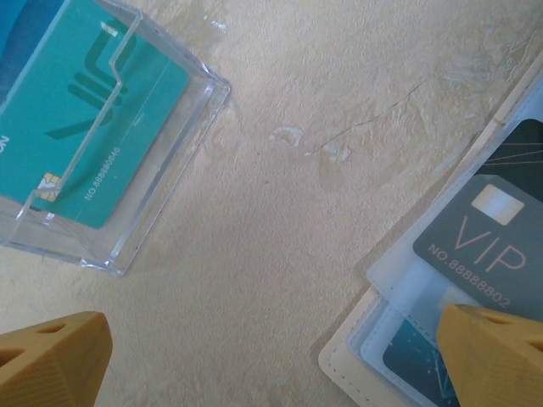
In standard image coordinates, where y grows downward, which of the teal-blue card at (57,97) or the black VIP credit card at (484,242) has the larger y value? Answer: the black VIP credit card
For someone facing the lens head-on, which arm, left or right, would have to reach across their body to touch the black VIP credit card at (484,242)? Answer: right
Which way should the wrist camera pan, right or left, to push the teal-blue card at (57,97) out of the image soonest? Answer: right
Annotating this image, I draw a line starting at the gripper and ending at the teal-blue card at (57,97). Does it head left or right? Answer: left
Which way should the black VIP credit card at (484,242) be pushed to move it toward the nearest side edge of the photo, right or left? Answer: right
